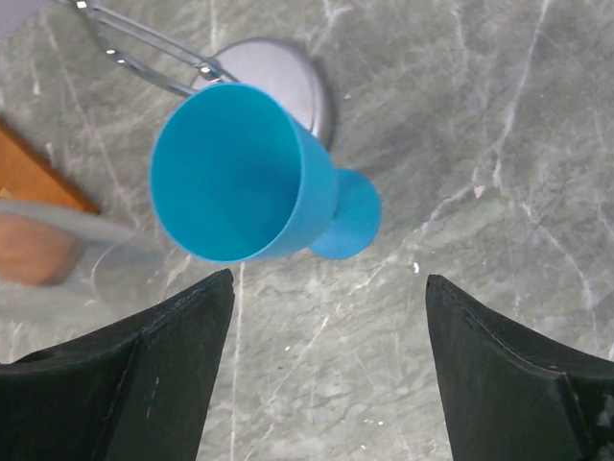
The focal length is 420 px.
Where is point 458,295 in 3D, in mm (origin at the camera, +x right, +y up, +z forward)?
(43, -18, 115)

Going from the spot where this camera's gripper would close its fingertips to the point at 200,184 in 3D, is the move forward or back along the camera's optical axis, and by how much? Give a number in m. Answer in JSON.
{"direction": "forward", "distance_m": 0.082}

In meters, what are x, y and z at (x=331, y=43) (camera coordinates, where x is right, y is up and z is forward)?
(0.022, 0.161, 0.358)

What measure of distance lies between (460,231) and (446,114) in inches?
3.62

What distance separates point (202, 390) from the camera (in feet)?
0.405

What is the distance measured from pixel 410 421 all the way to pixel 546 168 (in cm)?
21.4

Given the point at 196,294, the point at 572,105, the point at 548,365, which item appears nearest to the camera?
the point at 548,365

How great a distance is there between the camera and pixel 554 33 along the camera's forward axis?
0.287 meters

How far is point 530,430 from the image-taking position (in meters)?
0.063

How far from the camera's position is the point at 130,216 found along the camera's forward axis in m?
0.435

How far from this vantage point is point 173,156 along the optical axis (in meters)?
0.216

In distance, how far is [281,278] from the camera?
1.191ft

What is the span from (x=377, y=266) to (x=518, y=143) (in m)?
0.141

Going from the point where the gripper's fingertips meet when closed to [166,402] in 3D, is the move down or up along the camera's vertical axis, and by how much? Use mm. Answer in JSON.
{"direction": "down", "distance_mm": 22}

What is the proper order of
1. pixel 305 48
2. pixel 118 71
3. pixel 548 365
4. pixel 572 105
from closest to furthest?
pixel 548 365 < pixel 572 105 < pixel 305 48 < pixel 118 71

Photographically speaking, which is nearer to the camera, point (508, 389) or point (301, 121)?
point (508, 389)

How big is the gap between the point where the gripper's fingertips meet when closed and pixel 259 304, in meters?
0.231

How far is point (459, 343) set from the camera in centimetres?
10.3

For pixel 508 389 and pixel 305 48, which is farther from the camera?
pixel 305 48

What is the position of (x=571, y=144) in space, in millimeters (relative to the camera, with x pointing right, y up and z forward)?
(188, 61, 278)

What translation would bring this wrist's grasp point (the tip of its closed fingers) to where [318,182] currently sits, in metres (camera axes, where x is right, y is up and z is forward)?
(-0.002, 0.040, 0.048)

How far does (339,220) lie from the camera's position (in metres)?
0.322

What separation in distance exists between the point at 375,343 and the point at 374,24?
26.2 centimetres

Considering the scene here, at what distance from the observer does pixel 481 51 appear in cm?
30.7

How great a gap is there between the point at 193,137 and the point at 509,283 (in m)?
0.233

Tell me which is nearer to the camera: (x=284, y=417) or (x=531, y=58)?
(x=531, y=58)

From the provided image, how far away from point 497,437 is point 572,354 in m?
0.021
